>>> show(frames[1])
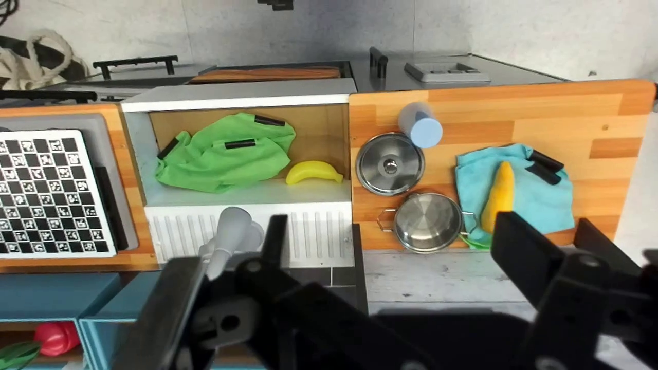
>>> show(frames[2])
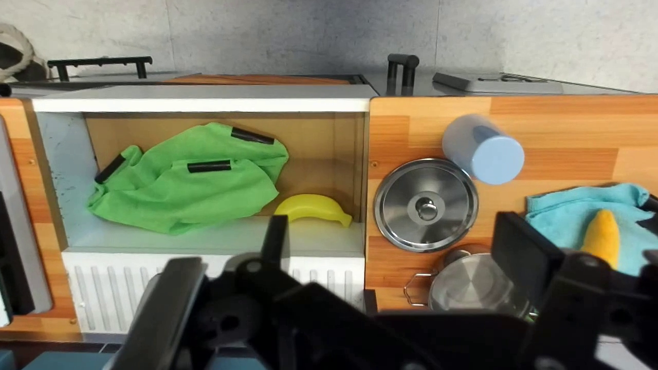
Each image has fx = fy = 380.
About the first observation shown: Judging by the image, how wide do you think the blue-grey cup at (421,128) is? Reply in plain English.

I'd put it at 1.6 inches.

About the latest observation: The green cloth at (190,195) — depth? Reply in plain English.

The depth is 17.7 inches.

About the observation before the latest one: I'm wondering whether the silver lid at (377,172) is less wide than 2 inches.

no

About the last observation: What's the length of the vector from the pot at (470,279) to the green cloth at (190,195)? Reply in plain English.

roughly 12.8 inches

